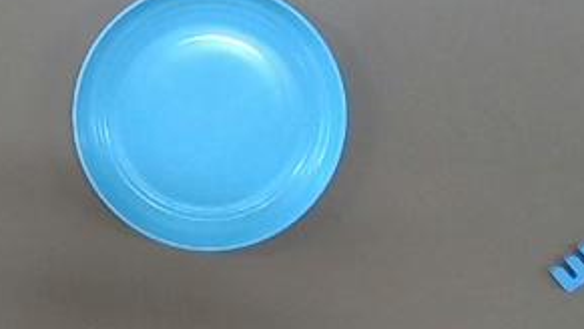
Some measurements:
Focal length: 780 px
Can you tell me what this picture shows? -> A round, light blue plate sits on a plain brownish surface, with part of a small blue object visible at the right edge.
What's the depth to the blue plate located at column 209, row 115? -> 57.9 cm
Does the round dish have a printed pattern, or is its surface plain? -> Plain and glossy, no print
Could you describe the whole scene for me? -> A shiny light blue plate lies on a plain brownish-grey surface, with its top edge slightly cut off by the frame. At the lower right, a small blue piece with prong-like shapes is partly in view. The rest of the surface is empty.
Can I get the width of the blue plate located at column 209, row 115? -> 19.8 cm
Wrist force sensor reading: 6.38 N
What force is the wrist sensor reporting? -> 6.38 N
